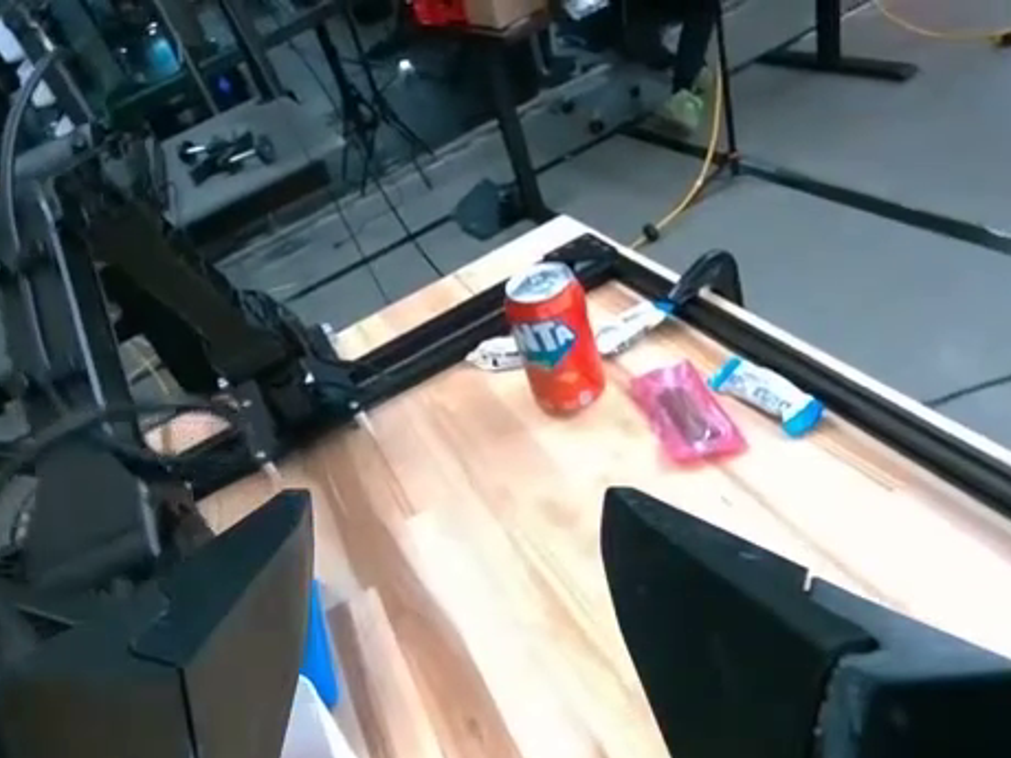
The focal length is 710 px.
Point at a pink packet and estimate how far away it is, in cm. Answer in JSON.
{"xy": [691, 425], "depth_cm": 56.0}
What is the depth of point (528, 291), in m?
0.577
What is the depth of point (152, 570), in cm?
30.2
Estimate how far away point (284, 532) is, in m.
0.088
